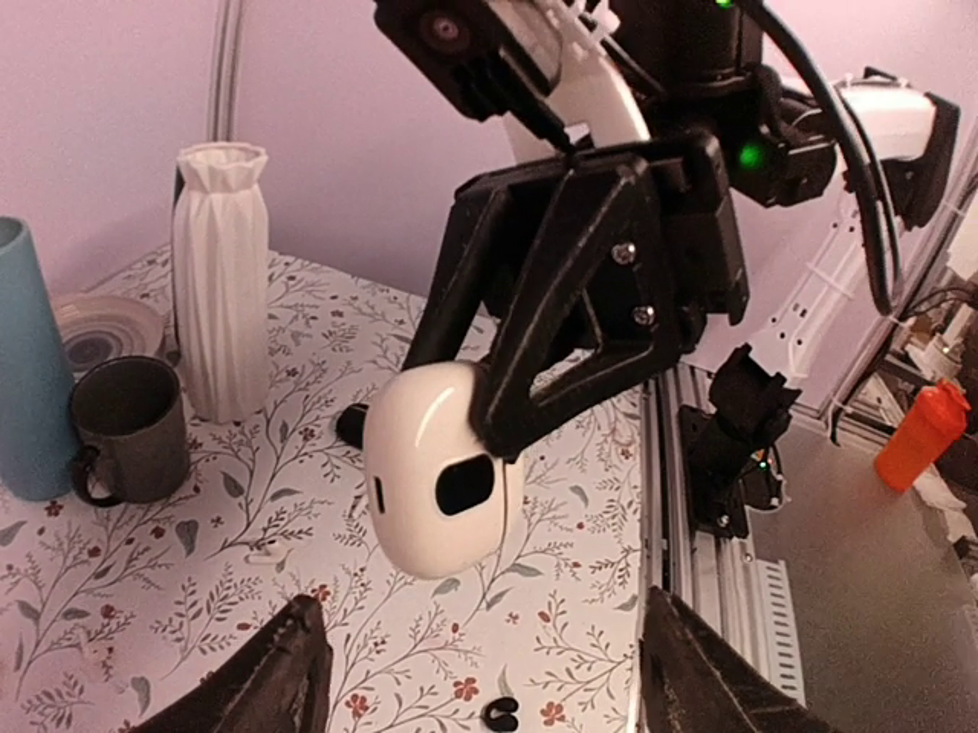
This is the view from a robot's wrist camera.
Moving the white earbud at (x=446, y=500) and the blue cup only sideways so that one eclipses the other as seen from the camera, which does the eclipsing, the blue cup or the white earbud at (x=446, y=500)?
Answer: the white earbud
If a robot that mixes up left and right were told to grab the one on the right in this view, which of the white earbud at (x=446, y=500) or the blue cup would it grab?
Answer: the blue cup
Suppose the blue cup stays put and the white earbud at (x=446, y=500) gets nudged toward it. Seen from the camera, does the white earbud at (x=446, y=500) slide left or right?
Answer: left
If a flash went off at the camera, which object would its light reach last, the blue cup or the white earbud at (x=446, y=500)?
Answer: the blue cup
